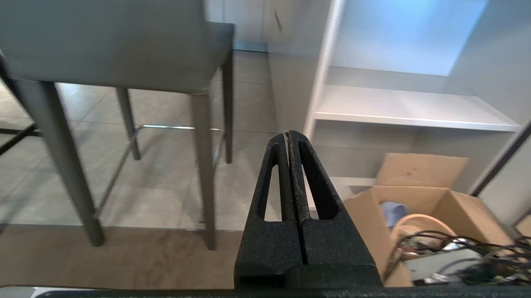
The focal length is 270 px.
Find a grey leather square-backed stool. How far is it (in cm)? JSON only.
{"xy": [120, 44], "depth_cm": 48.1}
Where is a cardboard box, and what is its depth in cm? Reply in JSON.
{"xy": [417, 176], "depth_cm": 80.1}
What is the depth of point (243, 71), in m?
2.045
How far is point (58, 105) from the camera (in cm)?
58.5
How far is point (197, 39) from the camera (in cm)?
47.9
